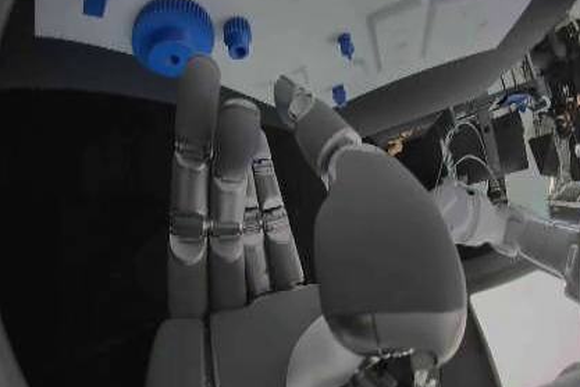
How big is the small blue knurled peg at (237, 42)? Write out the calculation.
Actual size ≈ 2.7 cm
Edge pixels: (237, 17), (237, 59)
Size in pixels = 59 − 17 = 42 px
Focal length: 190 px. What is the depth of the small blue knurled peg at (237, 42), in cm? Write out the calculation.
Depth = focal length × actual size / size in pixels = 190 × 2.7 / 42 = 12.2 cm
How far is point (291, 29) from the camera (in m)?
0.147
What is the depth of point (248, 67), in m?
0.178
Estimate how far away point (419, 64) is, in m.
0.239
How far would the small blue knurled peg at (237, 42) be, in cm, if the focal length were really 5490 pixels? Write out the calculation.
Depth = focal length × actual size / size in pixels = 5490 × 2.7 / 42 = 352.9 cm
